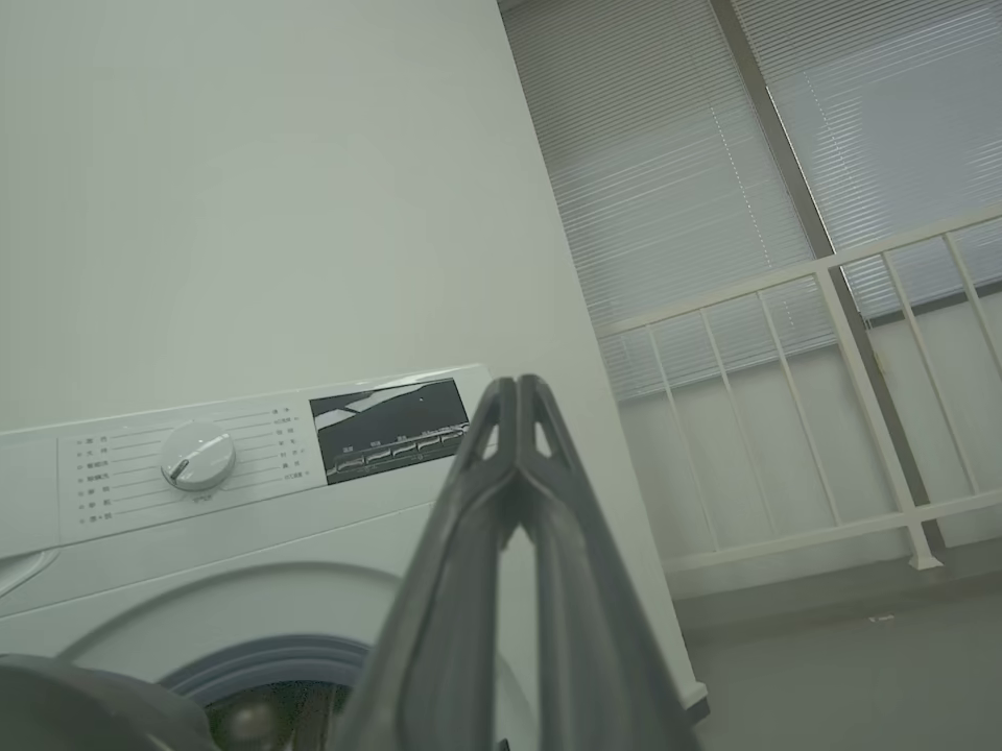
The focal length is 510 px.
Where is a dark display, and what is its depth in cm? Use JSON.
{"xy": [389, 426], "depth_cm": 50.9}
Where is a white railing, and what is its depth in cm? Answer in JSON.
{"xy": [903, 312], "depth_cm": 146.6}
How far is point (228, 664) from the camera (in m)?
0.404
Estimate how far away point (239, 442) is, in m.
0.445
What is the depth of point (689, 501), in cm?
169.3
